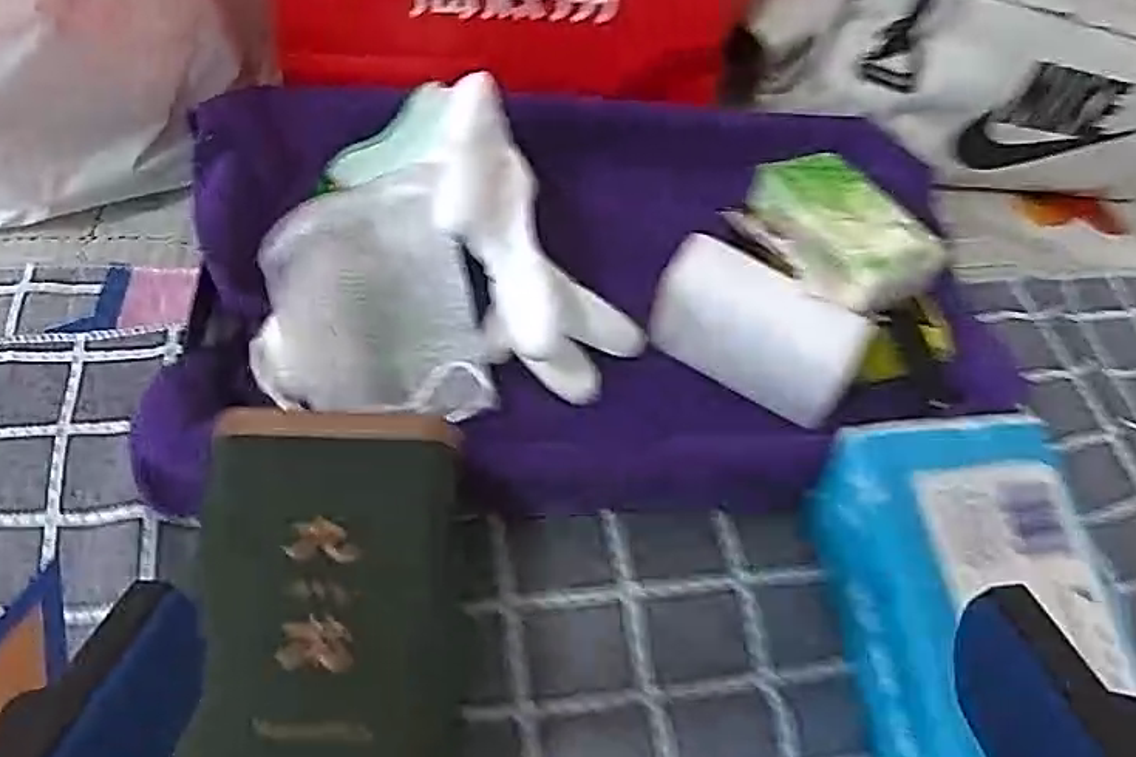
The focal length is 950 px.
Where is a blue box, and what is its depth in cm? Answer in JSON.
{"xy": [897, 594], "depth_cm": 28.8}
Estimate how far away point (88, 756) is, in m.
0.079
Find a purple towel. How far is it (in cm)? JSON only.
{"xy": [597, 445], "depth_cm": 33.2}
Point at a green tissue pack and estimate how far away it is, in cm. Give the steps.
Position in the image: (844, 221)
Endpoints: (755, 177), (923, 289)
Apparent size = sqrt((923 - 755)^2 + (289 - 177)^2) = 202 px
True size ≈ 8.6 cm
Depth = focal length * true size / apparent size = 950 * 8.6 / 202 = 40.4 cm
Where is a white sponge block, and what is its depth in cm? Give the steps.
Position in the image: (759, 329)
Endpoints: (661, 281), (852, 383)
Apparent size = sqrt((852 - 661)^2 + (383 - 281)^2) = 217 px
True size ≈ 8.6 cm
Depth = focal length * true size / apparent size = 950 * 8.6 / 217 = 37.6 cm
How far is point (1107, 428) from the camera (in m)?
0.416
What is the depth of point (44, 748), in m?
0.074
